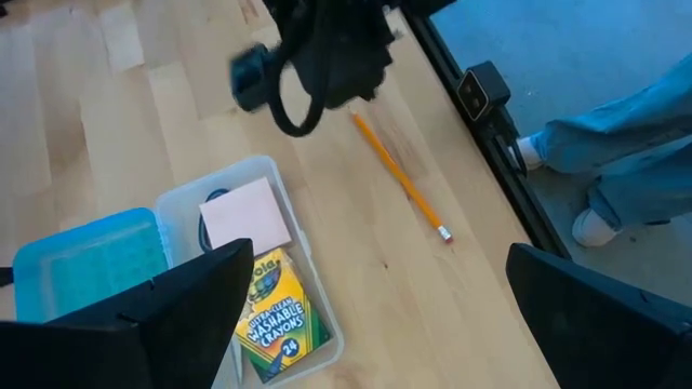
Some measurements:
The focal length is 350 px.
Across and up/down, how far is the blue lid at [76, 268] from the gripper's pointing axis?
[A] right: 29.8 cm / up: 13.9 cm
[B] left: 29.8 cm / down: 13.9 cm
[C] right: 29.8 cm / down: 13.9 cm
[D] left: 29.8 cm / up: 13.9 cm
B
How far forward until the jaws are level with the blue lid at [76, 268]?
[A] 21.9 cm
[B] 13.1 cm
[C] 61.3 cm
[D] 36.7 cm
A
